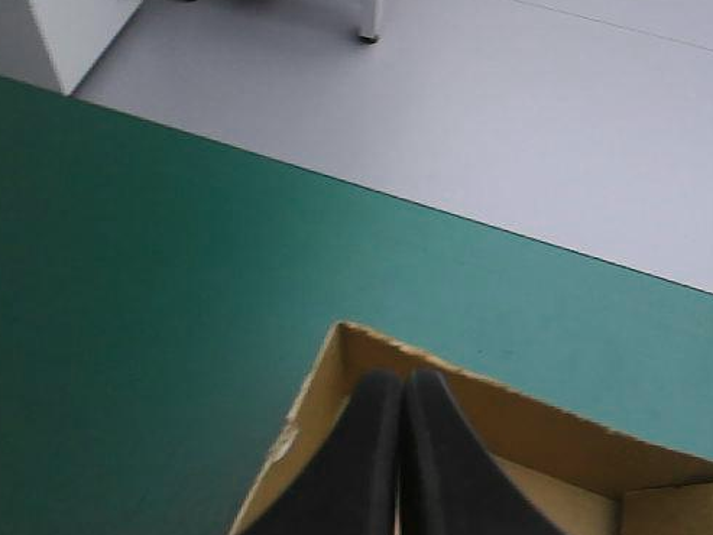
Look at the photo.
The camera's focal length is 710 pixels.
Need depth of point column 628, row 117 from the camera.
161.4 centimetres.

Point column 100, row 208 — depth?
67.2 centimetres.

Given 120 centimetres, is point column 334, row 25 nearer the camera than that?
No.

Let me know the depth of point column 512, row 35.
177.3 centimetres.

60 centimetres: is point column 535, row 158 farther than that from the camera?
Yes.

